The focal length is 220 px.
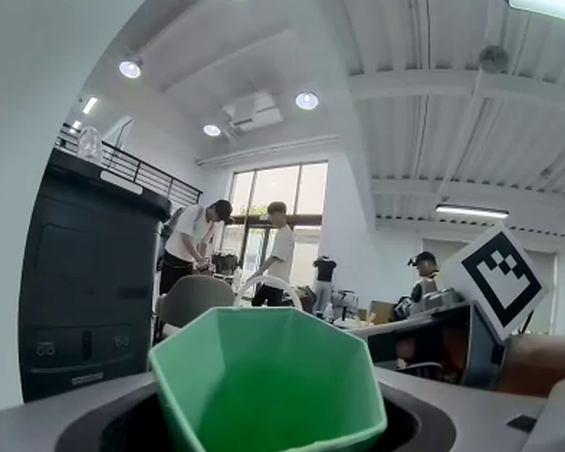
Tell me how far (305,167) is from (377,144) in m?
3.678

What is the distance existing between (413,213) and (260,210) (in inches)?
157.59

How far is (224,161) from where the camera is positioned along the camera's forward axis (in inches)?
275.16

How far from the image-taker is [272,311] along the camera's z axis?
0.099 m

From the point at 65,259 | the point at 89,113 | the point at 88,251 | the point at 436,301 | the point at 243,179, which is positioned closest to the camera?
the point at 436,301

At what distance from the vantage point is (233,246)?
255.09 inches

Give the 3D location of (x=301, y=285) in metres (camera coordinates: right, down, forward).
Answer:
(0.481, 1.473, 5.247)

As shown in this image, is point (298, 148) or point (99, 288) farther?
point (298, 148)

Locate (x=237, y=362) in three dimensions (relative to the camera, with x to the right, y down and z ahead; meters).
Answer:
(-0.021, 0.067, 0.093)

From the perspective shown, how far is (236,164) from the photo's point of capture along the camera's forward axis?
23.047ft

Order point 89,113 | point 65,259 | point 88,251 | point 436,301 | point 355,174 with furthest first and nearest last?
point 89,113
point 355,174
point 88,251
point 65,259
point 436,301

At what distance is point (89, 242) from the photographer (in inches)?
17.17

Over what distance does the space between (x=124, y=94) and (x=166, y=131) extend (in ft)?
5.203

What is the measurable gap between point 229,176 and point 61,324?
7.083 meters

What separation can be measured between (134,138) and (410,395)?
22.476 ft

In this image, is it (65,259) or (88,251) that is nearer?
(65,259)

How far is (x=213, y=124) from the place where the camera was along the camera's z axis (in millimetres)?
6110

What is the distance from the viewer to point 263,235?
20.379 feet

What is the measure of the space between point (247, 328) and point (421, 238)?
5.297 metres

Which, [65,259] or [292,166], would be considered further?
[292,166]

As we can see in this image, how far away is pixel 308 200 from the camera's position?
5891 mm

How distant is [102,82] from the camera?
3.853m

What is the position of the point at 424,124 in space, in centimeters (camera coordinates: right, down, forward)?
(149.3, -109.6, 205.4)
